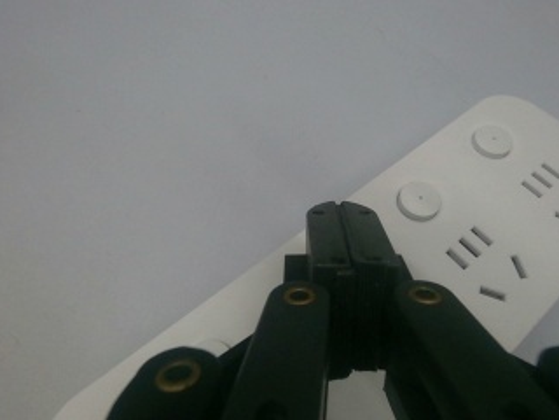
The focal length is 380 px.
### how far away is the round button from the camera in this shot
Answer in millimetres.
~127 mm.

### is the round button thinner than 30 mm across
Yes.

